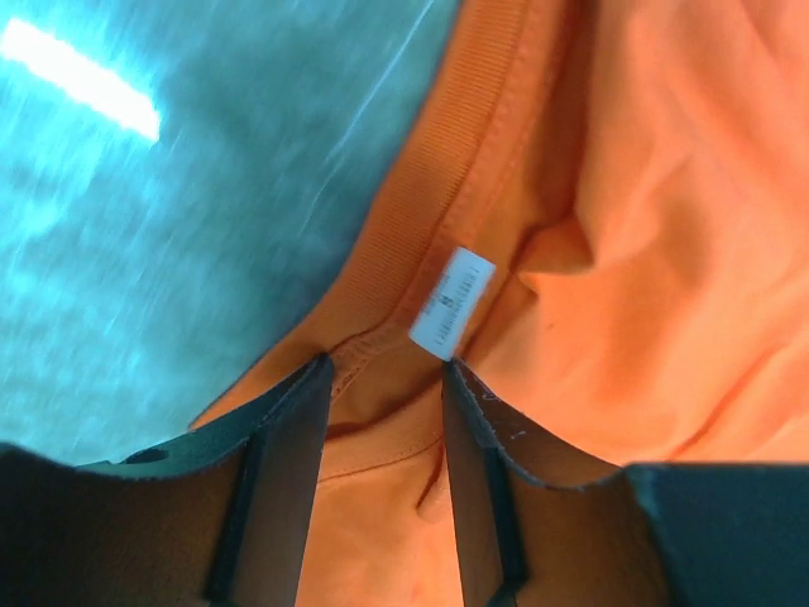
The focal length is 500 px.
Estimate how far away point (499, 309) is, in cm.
14.5
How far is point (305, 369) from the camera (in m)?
0.128
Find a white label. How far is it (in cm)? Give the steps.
Position in the image: (451, 301)
Edges: (427, 351), (475, 255)
Size in the image = sqrt((475 - 427)^2 + (351 - 255)^2) = 107 px
True size: about 3.1 cm
Depth = focal length * true size / size in the image = 500 * 3.1 / 107 = 14.5 cm
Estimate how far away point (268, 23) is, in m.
0.098
